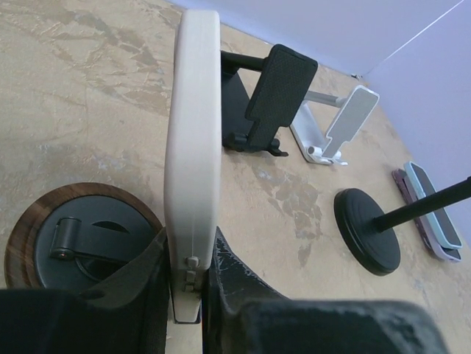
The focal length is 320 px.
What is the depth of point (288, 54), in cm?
26.9
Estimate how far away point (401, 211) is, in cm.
36.3
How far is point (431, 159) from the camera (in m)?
0.74
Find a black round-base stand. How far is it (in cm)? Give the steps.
Location: (371, 243)
Opposite edges: (345, 190), (388, 273)
Apparent size = sqrt((388 - 345)**2 + (273 - 190)**2) = 93 px
Physical size ~ 10.7 cm
Distance = focal length * physical size / apparent size = 320 * 10.7 / 93 = 36.8 cm
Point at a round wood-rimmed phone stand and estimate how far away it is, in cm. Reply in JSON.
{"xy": [107, 224], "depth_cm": 19.1}
